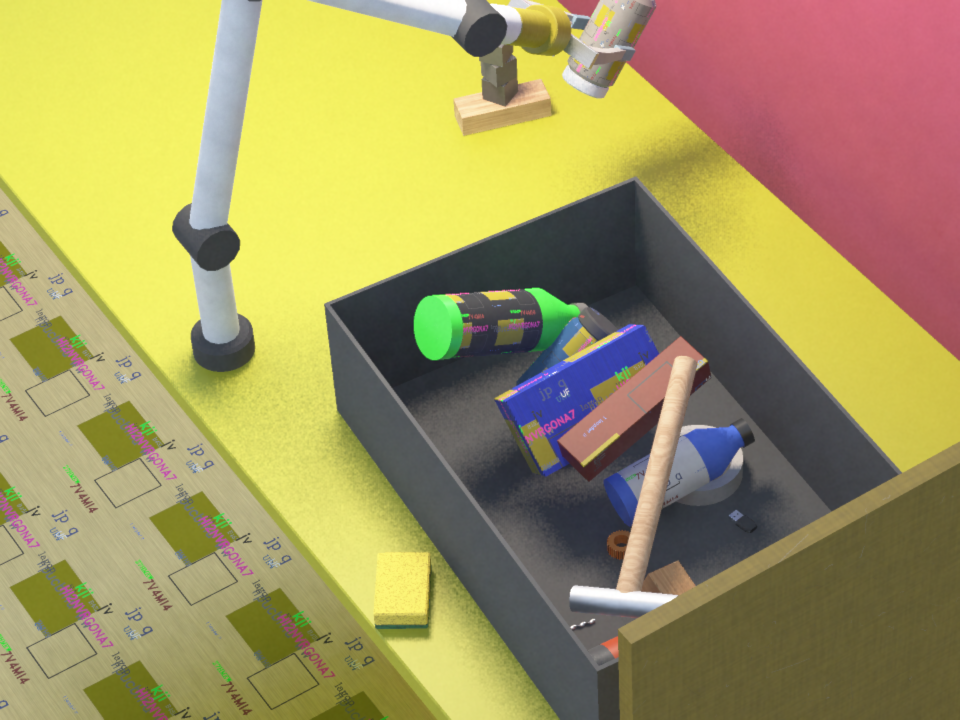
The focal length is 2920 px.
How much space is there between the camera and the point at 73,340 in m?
4.663

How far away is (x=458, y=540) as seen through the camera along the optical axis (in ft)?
10.170

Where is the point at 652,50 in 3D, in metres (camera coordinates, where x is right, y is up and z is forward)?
(0.226, 0.406, 3.829)

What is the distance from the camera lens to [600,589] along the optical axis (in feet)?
9.683

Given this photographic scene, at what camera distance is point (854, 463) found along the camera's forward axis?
10.137 ft

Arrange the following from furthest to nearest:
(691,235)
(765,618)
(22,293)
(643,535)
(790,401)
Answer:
1. (22,293)
2. (691,235)
3. (790,401)
4. (643,535)
5. (765,618)

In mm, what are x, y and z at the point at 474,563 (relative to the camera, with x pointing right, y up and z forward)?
(-6, -215, 3079)

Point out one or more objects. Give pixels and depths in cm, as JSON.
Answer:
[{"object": "gear", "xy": [616, 540], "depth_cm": 317.0}, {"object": "hammer", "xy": [645, 511], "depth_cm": 298.8}]

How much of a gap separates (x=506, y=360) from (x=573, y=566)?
32.4 cm

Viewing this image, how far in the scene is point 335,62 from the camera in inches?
148.83

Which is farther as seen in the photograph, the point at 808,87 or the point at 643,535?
the point at 808,87

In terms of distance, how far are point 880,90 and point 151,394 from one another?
1583 mm

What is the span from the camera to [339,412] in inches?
131.35

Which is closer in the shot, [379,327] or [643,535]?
[643,535]

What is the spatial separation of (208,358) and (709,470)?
24.25 inches

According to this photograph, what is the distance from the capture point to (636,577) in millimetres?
2950

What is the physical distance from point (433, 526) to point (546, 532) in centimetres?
12.6

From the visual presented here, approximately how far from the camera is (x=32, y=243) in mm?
4829
